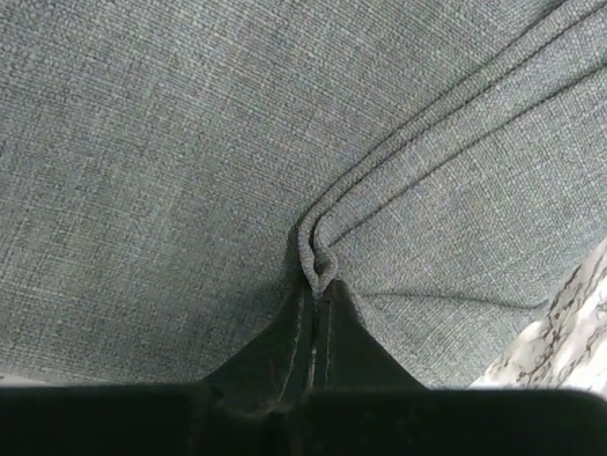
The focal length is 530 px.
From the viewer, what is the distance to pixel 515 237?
155 mm

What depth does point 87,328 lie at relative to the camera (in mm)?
140

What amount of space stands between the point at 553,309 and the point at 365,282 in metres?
0.077

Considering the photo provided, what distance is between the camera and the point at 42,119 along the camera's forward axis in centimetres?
12.1

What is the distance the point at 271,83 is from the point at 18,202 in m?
0.065

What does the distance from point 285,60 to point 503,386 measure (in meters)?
0.147

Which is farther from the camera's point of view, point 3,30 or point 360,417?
point 3,30

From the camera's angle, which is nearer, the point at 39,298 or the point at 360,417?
the point at 360,417

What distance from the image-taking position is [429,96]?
0.137 meters

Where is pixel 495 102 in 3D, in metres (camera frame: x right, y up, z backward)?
(0.051, 0.034, -0.138)

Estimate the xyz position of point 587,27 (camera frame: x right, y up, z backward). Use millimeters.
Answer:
(75, 53, -134)

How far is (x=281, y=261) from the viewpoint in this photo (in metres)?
0.148

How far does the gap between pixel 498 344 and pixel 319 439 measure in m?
0.157

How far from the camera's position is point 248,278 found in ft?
0.482

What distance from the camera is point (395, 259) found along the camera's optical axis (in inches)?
6.00

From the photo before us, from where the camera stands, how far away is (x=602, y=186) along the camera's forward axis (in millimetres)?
153

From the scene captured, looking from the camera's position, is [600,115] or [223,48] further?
[600,115]

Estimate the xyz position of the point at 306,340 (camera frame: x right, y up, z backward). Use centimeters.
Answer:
(0.1, -2.2, -10.3)

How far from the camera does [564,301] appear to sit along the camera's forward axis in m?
0.182

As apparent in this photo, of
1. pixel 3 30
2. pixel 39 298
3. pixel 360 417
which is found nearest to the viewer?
pixel 360 417

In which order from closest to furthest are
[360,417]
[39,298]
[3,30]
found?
[360,417] < [3,30] < [39,298]

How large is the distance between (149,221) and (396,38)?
0.076 m
